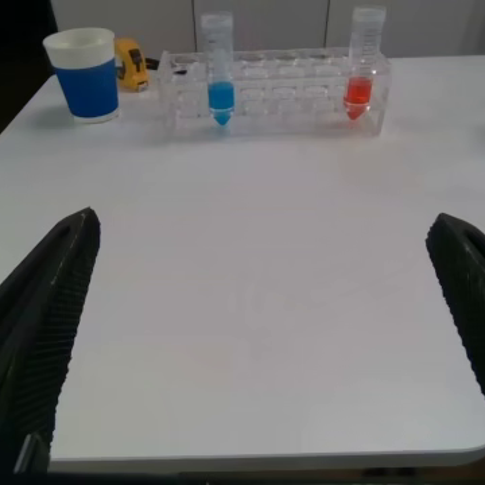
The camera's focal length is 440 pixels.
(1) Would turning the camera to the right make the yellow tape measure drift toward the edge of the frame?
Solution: yes
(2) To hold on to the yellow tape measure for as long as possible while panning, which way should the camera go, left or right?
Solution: left
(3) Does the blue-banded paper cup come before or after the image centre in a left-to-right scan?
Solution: before
